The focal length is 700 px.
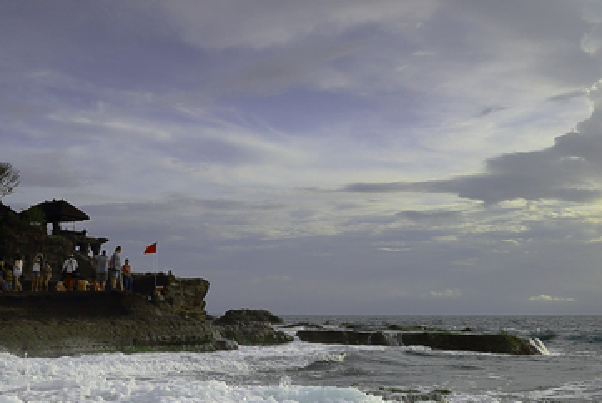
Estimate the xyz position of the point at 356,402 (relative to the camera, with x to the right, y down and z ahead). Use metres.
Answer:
(0.91, 3.34, 11.40)

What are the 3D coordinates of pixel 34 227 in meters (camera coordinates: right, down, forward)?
(-17.77, 1.86, 46.10)

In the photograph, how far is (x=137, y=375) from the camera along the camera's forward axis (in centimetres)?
1801

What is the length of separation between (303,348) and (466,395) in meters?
17.8

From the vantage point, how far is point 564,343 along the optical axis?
1598 inches

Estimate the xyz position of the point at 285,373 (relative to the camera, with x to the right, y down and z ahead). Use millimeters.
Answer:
(-476, 5116, 20318)

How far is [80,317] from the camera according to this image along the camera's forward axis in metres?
26.1

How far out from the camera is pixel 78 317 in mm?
26069

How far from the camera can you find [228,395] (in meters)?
12.1

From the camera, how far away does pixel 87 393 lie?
491 inches

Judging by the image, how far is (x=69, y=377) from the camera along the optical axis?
16197 mm

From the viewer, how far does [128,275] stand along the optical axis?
115ft

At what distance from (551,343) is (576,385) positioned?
25402 millimetres

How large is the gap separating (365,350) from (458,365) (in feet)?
28.2

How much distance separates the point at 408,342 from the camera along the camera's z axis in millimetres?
35782
